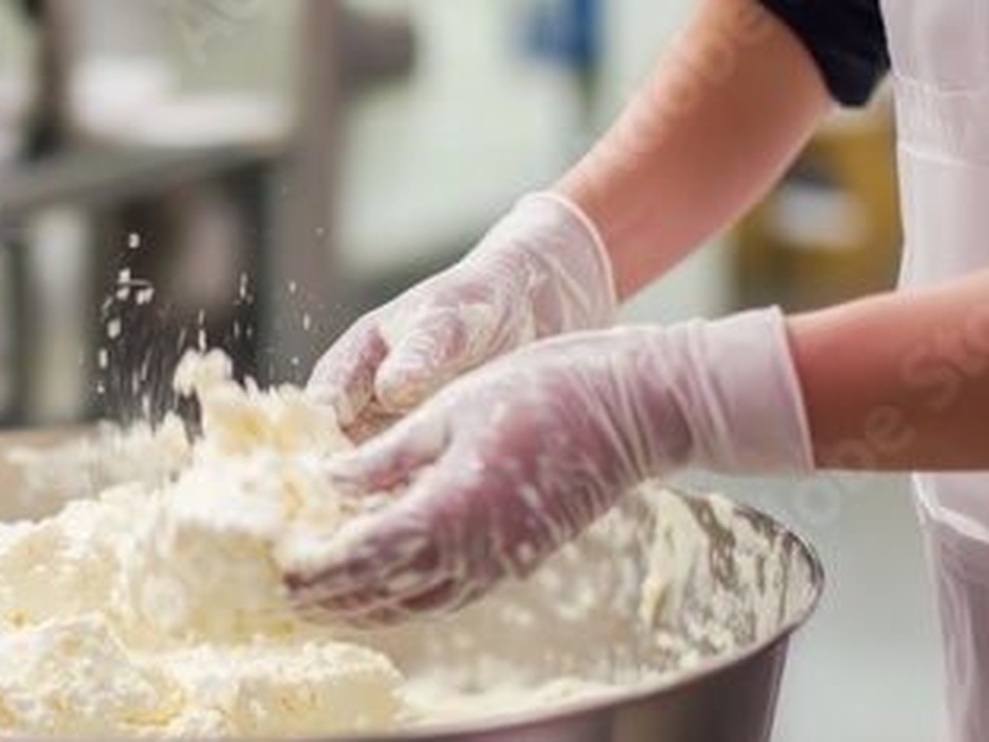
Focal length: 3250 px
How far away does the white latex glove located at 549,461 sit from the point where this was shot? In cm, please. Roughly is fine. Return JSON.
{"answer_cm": 129}

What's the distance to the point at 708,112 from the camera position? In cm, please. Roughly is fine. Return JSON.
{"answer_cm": 162}

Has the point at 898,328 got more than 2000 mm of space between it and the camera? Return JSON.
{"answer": false}

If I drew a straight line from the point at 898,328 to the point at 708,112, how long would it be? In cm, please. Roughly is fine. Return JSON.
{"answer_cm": 33}

